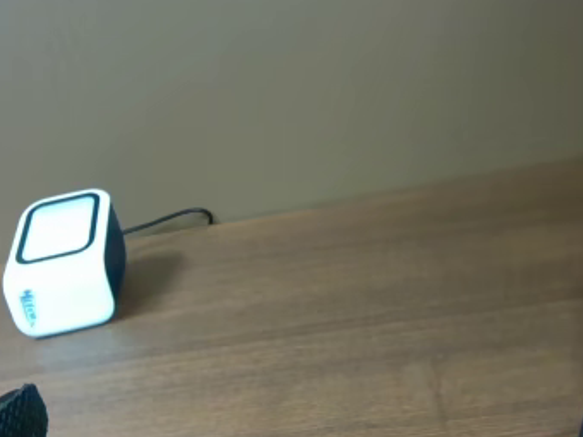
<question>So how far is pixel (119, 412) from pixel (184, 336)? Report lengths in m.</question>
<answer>0.084 metres.</answer>
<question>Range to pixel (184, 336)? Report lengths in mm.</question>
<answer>457 millimetres.</answer>
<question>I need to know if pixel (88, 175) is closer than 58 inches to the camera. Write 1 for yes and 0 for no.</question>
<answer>1</answer>
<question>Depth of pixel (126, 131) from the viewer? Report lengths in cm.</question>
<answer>60.1 centimetres.</answer>
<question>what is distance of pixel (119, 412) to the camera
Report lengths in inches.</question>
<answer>15.4 inches.</answer>
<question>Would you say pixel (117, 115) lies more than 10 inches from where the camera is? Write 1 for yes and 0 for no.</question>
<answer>1</answer>
